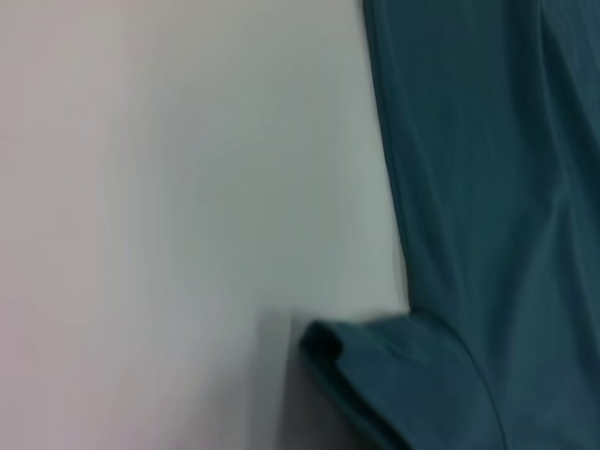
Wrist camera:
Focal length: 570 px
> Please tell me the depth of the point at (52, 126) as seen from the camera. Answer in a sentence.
It's about 18.7 cm away.
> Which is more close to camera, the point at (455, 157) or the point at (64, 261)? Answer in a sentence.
The point at (64, 261) is the nearer one.
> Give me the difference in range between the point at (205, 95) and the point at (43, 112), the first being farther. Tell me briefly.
Approximately 4.6 cm.
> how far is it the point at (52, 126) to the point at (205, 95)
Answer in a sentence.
They're about 6.5 cm apart.
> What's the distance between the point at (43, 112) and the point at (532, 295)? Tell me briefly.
Roughly 27.5 cm in a straight line.
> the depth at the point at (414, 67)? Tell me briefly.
33.4 cm.
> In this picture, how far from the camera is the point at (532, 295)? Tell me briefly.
33.3 cm or so.
